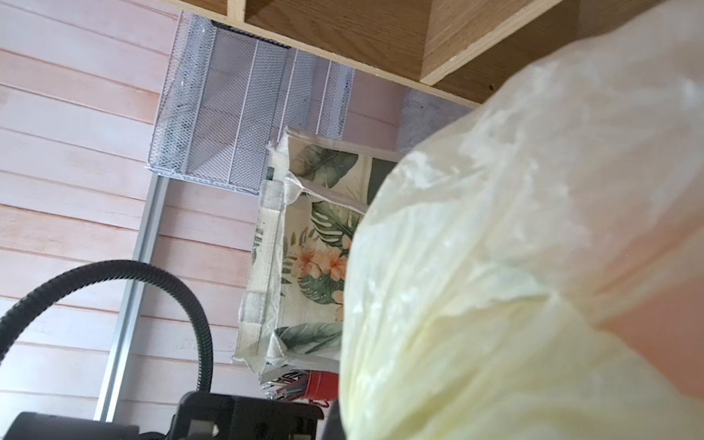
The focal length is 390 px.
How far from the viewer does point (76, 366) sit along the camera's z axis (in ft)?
2.28

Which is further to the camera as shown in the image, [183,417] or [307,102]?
[307,102]

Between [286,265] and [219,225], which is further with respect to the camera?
[219,225]

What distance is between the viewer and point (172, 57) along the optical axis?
59.4 centimetres

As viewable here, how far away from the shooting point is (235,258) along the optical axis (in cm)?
77.1

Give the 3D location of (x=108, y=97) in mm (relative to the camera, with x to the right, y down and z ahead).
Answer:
(-446, -213, 698)

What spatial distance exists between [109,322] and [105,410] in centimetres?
13.6

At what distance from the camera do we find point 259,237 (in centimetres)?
55.9

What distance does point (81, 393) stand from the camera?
699 millimetres

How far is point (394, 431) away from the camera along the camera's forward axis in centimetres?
7.5

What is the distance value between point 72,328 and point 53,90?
1.297 feet

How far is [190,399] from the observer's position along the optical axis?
6.38 inches

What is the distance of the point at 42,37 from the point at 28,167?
218 mm

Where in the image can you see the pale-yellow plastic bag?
(603, 276)

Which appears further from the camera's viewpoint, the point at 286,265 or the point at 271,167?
the point at 271,167

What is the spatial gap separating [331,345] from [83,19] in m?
0.71

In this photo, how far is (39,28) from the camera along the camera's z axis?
662 mm

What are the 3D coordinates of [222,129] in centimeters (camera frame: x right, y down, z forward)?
(-21.9, -14.4, 64.5)
